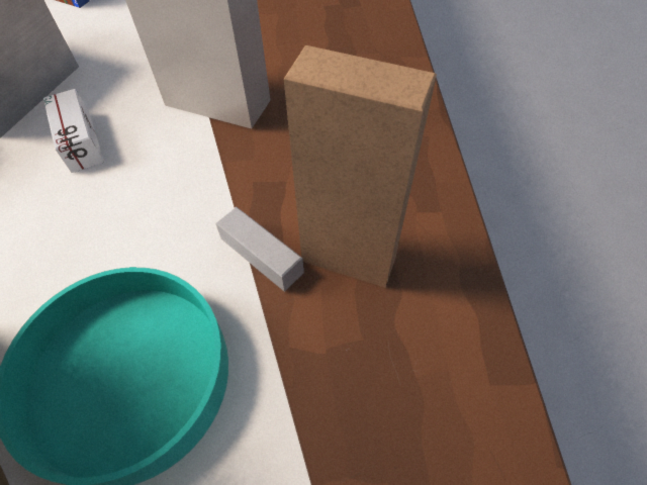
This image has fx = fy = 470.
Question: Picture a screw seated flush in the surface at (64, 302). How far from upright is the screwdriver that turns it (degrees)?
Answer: 89

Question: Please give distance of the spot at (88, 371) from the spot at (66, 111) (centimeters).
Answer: 16.7

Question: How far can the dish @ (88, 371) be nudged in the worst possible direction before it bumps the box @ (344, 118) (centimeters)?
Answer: 5.5

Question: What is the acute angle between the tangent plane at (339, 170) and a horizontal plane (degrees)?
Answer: 90

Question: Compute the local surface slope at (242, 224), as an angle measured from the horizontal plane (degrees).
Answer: 0

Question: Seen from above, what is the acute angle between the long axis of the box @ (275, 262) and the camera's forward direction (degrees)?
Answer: 47

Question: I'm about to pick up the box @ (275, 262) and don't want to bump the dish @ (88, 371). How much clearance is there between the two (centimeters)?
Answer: 3.3

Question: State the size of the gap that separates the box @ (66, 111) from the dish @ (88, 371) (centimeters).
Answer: 9.6

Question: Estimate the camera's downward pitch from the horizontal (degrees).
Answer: 57

